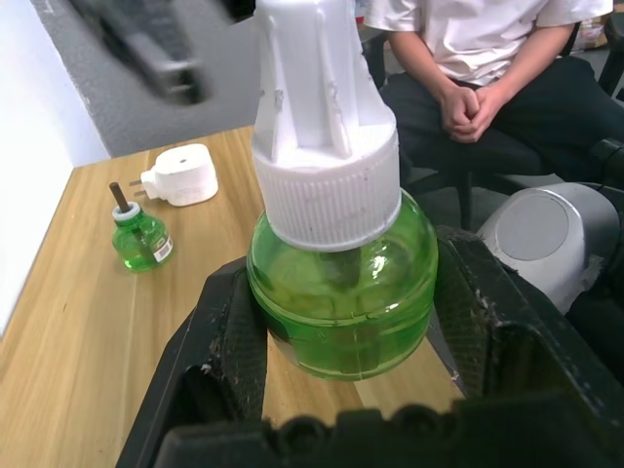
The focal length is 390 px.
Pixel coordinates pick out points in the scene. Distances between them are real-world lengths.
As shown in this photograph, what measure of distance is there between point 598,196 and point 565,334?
298mm

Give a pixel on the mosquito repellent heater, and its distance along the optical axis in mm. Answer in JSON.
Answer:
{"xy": [181, 175], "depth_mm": 377}

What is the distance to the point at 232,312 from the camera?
73 mm

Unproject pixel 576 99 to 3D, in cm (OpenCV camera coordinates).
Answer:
(57.5, -29.2, 83.0)

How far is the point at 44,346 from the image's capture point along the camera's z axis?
0.914ft

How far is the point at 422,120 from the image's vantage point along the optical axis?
90.1cm

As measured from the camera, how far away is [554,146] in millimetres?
840

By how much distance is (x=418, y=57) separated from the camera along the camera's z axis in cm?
88.3

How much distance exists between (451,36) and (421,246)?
0.948m

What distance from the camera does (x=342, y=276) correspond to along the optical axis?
72 mm

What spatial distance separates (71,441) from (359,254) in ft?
0.797

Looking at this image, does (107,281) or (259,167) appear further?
(107,281)

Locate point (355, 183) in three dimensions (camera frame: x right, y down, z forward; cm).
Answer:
(0.7, -0.8, 6.3)

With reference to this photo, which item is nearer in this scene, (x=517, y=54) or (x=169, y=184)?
(x=169, y=184)

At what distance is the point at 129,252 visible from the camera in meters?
0.319

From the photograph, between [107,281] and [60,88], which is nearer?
[107,281]

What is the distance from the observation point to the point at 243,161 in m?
0.467

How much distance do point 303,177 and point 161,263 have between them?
0.301 metres
